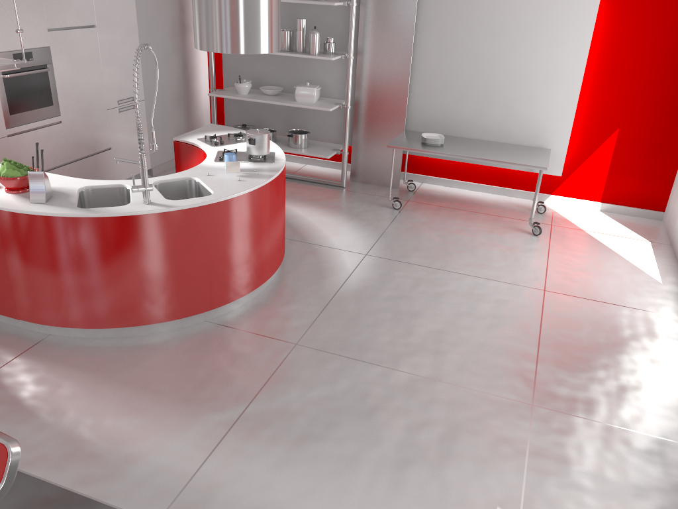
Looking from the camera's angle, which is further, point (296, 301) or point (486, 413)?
point (296, 301)

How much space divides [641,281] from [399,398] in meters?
2.73

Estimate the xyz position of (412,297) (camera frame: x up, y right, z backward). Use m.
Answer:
(-0.33, 0.56, -4.49)

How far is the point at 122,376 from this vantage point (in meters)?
3.47

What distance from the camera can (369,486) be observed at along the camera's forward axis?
2.82 metres

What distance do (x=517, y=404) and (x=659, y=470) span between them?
2.50ft

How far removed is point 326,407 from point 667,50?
4873mm

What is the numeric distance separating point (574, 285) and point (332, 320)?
6.86 feet

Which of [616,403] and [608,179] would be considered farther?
[608,179]

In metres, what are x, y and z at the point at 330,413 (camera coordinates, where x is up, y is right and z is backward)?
(-0.88, -0.05, -3.27)

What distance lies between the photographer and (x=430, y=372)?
3.65 metres

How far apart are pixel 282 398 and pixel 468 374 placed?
1169mm

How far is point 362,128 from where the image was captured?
662 centimetres

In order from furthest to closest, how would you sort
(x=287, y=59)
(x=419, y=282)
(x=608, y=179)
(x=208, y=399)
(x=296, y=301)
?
1. (x=287, y=59)
2. (x=608, y=179)
3. (x=419, y=282)
4. (x=296, y=301)
5. (x=208, y=399)

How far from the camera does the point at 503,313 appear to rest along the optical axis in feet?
14.2

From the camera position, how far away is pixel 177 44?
22.1 feet

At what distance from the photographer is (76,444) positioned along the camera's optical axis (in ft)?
9.74

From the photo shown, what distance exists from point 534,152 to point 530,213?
0.69 metres

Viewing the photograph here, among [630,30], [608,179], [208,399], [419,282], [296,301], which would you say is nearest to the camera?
[208,399]

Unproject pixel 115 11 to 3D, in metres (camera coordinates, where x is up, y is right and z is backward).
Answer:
(2.36, -2.18, -5.72)

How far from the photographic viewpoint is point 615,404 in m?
3.45

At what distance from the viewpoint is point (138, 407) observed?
3232mm
